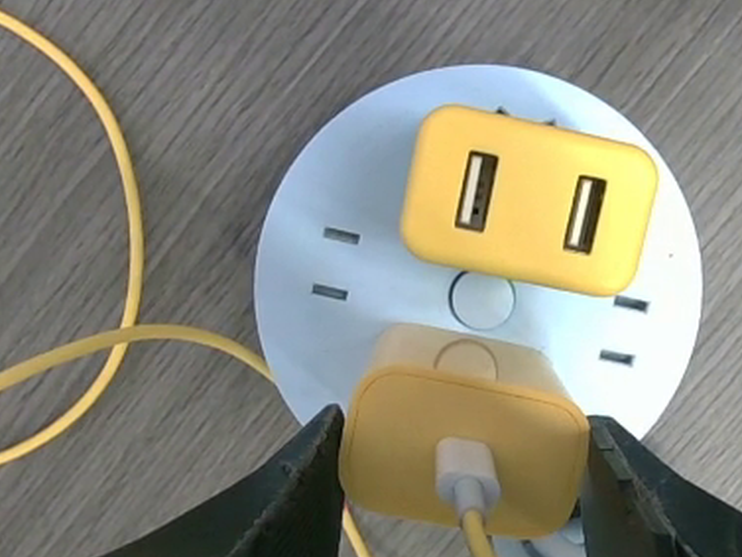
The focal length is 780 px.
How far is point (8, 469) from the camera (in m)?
0.202
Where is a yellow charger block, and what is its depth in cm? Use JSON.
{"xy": [435, 382], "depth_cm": 13.2}
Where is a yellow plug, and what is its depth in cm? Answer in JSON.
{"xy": [518, 199], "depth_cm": 13.4}
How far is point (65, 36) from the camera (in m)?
0.181
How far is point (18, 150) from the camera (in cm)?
18.5
